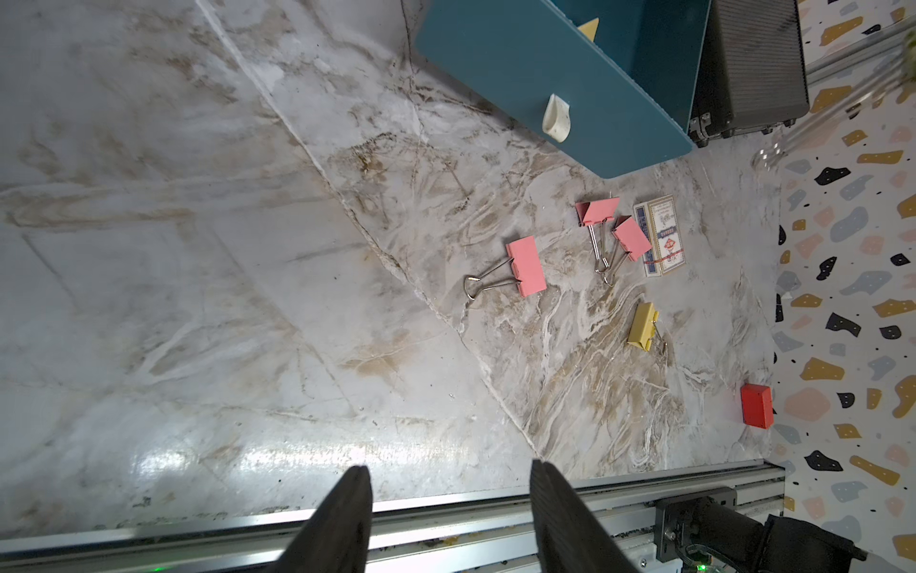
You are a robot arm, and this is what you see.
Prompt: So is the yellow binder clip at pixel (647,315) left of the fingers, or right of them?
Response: Right.

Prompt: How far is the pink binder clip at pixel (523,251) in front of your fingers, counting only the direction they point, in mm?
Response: 226 mm.

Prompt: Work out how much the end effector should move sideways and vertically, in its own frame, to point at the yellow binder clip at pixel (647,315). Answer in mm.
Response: 233 mm to the right / 102 mm down.

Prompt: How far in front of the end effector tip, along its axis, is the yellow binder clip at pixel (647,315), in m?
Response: 0.27 m.

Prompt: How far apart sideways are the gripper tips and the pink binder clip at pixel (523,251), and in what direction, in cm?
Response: 7 cm to the right.

